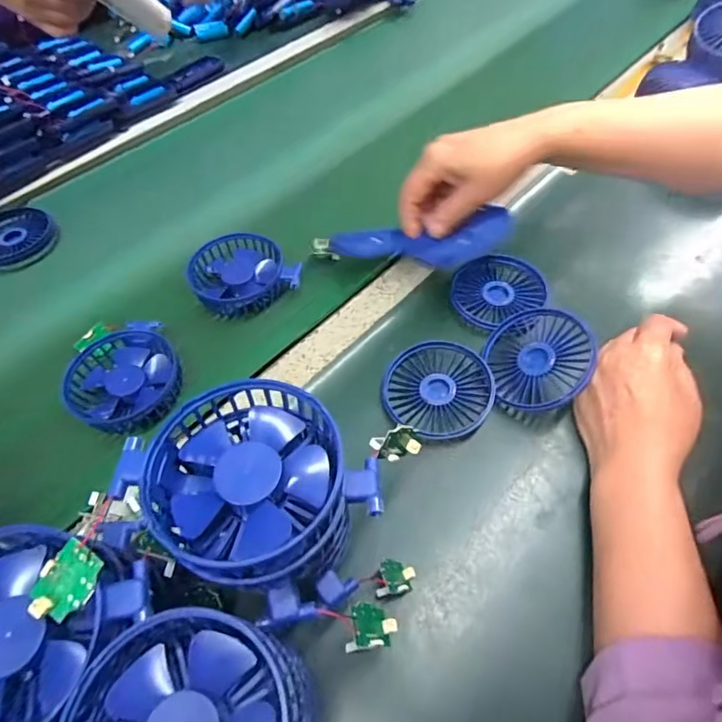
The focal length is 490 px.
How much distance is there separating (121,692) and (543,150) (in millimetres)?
432

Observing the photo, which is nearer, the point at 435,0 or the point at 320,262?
the point at 320,262

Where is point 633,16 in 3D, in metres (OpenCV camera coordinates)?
(0.450, -0.569, 0.816)

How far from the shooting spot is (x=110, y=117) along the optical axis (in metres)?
0.617

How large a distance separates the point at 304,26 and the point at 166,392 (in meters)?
0.698

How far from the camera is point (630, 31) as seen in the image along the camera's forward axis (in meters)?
0.810

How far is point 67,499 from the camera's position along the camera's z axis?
0.363m

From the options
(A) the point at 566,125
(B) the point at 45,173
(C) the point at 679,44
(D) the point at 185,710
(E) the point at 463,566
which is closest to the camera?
(D) the point at 185,710

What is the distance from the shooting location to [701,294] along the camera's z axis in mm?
478

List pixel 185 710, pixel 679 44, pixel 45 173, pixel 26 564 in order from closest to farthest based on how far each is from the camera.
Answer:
pixel 185 710, pixel 26 564, pixel 45 173, pixel 679 44

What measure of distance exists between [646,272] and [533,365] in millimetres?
197

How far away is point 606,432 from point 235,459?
0.868ft

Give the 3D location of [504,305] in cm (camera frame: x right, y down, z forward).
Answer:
(13.1, -5.1, 45.1)

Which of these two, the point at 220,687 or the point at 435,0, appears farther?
the point at 435,0

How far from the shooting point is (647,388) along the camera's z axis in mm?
345

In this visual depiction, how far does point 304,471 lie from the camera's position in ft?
0.771

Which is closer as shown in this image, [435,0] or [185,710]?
[185,710]

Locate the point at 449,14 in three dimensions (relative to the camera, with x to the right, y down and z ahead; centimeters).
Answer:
(14.4, -56.2, 80.3)

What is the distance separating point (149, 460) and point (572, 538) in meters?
0.290

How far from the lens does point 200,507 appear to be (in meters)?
0.231

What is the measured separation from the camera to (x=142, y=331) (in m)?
0.432

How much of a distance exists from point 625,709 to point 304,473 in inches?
7.84

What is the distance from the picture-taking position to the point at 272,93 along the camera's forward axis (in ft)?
2.252
